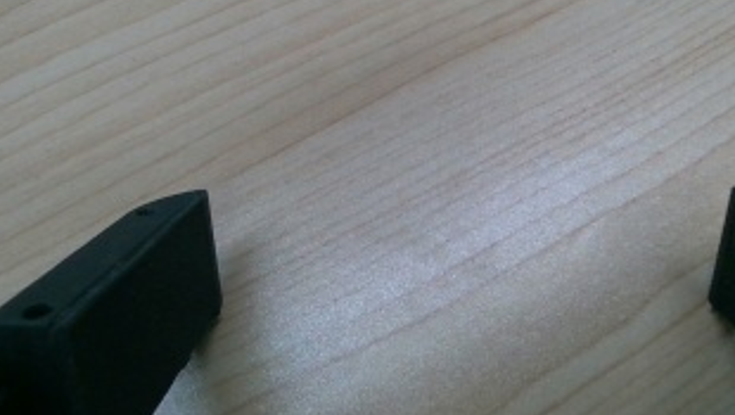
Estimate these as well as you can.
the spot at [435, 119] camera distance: 12.0 centimetres
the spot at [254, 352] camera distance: 10.3 centimetres
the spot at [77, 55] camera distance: 13.5 centimetres
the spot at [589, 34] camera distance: 12.6 centimetres
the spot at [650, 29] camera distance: 12.5 centimetres
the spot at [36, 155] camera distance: 12.4 centimetres
